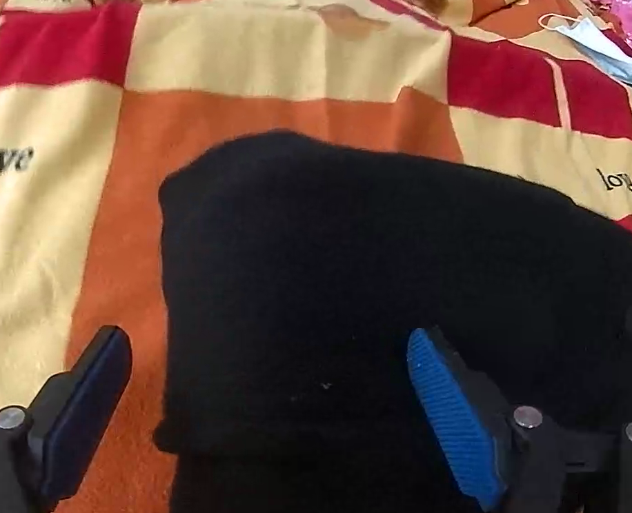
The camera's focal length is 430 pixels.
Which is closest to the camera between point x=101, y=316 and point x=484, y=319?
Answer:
point x=484, y=319
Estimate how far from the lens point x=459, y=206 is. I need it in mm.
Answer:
151
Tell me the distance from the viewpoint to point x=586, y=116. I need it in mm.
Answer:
337
